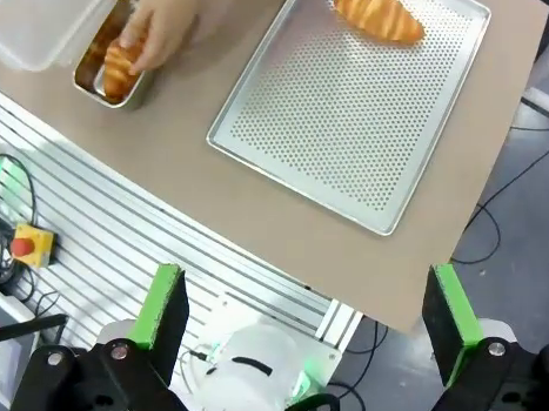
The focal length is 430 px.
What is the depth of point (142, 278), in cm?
74.7
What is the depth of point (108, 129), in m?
0.653
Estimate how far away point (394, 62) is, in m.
0.638
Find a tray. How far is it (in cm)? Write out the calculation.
Position in the image: (340, 122)
Endpoints: (264, 34), (443, 126)
Size in pixels = √((443 - 264)² + (126 - 34)²) = 201 px
Actual size ≈ 31.1 cm
Distance from the camera = focal length · actual size / size in pixels = 430 · 31.1 / 201 = 66.5 cm
